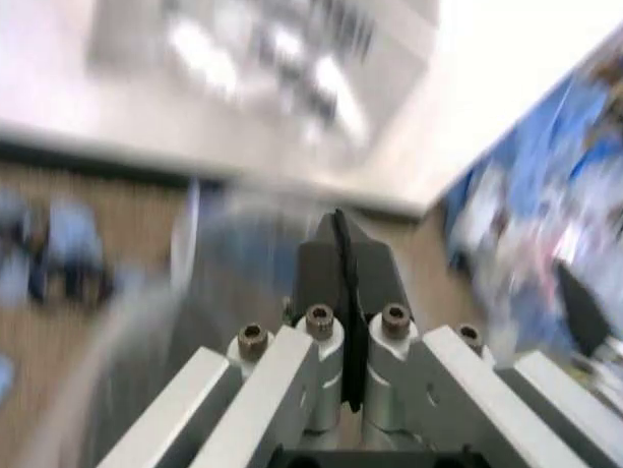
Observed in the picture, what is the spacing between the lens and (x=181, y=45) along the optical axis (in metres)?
0.292

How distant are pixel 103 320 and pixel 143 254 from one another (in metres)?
0.080

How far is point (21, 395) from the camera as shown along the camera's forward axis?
1.117 ft

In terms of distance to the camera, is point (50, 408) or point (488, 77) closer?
point (50, 408)

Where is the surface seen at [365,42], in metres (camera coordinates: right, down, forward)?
(0.050, -0.133, 0.308)

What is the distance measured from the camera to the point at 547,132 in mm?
739

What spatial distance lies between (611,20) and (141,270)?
2.293 feet

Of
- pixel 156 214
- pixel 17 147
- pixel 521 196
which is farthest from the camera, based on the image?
pixel 521 196

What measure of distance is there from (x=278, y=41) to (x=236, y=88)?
0.052 meters

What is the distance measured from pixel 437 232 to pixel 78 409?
74.9 centimetres

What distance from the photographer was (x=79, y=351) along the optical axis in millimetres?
377

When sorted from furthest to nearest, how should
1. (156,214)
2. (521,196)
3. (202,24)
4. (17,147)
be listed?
1. (521,196)
2. (156,214)
3. (17,147)
4. (202,24)

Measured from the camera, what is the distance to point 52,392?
0.354m

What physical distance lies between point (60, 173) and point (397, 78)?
0.418 metres

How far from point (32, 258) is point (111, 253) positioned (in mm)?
80

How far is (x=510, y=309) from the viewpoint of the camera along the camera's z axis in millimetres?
713

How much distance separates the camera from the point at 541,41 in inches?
18.21

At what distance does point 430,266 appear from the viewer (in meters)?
0.775

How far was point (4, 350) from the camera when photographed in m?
0.344

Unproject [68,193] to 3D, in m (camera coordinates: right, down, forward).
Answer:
(-0.314, -0.039, 0.422)

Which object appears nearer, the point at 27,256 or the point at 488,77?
the point at 27,256

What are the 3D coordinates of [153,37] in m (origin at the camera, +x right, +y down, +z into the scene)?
(-0.141, -0.132, 0.293)
